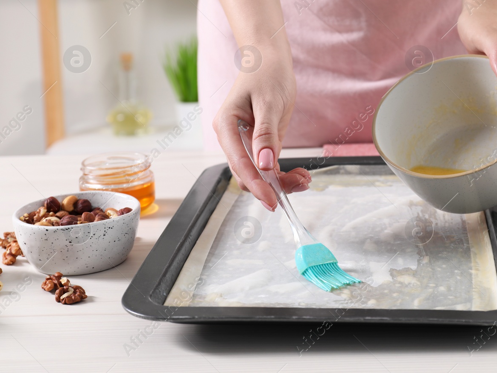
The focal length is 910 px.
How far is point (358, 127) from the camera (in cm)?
122.6
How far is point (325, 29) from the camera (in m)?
1.224
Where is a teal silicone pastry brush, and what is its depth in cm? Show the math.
Pixel: (305, 242)
Endpoints: (238, 121), (335, 288)
Span in the image = √((335 − 238)² + (288 − 121)²) = 193 px
True span ≈ 16.7 cm
Depth = focal length × true span ÷ span in the image = 910 × 16.7 ÷ 193 = 78.7 cm
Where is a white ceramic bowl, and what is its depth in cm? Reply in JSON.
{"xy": [458, 132], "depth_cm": 92.0}
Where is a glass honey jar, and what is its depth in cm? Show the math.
Pixel: (120, 175)
Endpoints: (80, 167), (153, 182)
Span in the image = √((153 − 80)² + (182 − 167)²) = 75 px
True span ≈ 7.7 cm
Depth = focal length × true span ÷ span in the image = 910 × 7.7 ÷ 75 = 93.4 cm
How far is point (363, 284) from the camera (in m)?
0.771
